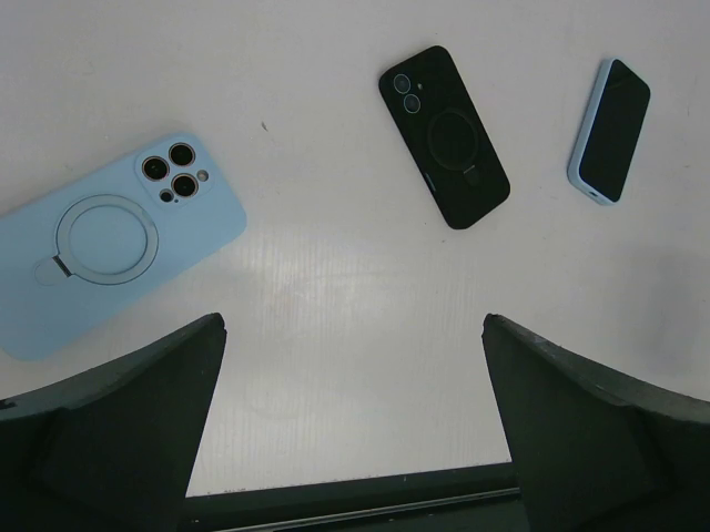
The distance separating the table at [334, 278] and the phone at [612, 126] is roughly 35 centimetres.
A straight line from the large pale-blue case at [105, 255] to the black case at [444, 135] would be 27 centimetres long.
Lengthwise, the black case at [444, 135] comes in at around 15 centimetres.
